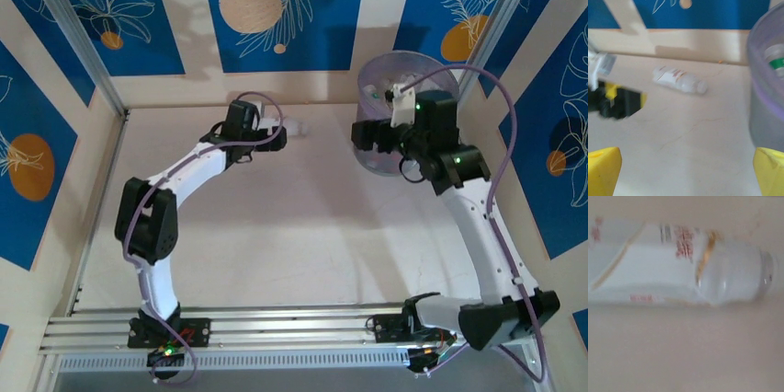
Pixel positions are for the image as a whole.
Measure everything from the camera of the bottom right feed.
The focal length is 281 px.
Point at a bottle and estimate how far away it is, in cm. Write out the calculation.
Pixel: (661, 264)
Edges: (666, 305), (669, 224)
Apparent span = √((669 − 666)² + (305 − 224)²) = 81 px
True span ≈ 6.7 cm
Depth = focal length × true span / apparent span = 281 × 6.7 / 81 = 23.2 cm
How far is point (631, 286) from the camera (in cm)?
21.6
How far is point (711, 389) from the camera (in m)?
0.250
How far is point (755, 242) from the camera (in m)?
0.327
